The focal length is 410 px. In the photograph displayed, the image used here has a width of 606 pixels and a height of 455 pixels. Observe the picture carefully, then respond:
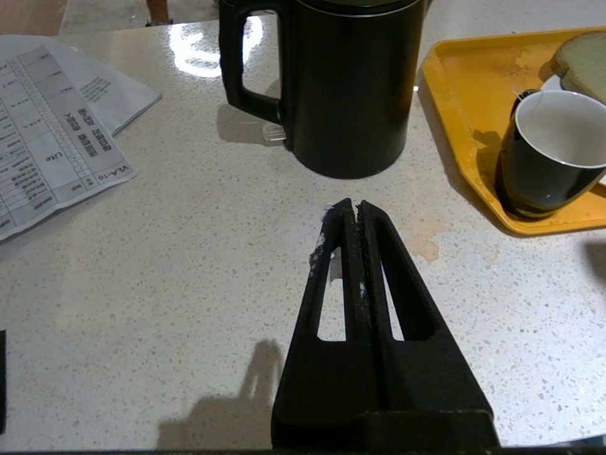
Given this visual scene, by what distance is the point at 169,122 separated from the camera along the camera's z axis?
0.485m

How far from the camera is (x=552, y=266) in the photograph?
0.372 meters

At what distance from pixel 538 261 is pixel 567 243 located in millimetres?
39

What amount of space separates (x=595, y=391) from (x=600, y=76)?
359 millimetres

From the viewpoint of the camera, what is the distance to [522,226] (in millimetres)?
382

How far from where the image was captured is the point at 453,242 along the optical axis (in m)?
0.388

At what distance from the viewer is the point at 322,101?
1.182 ft

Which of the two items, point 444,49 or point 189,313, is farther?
point 444,49

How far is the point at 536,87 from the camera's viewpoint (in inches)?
19.48

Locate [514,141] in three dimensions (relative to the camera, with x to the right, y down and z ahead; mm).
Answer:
(178, -73, 339)

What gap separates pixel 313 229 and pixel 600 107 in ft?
0.903

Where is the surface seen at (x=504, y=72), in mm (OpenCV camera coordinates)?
(257, -198, 512)

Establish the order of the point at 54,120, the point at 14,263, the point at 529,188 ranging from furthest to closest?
the point at 54,120 > the point at 14,263 > the point at 529,188

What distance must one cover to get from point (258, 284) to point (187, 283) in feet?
0.213

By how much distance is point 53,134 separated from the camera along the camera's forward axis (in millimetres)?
469

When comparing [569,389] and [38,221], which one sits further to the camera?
[38,221]

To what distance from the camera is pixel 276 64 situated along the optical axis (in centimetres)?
53.8

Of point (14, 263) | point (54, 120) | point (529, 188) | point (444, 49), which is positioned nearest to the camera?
point (529, 188)

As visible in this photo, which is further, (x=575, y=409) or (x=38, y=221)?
(x=38, y=221)

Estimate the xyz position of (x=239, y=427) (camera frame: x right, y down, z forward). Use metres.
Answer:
(-0.049, 0.153, 0.311)

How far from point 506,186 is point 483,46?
0.261 meters

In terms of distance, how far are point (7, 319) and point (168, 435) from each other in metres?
0.182

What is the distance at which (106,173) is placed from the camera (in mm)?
443
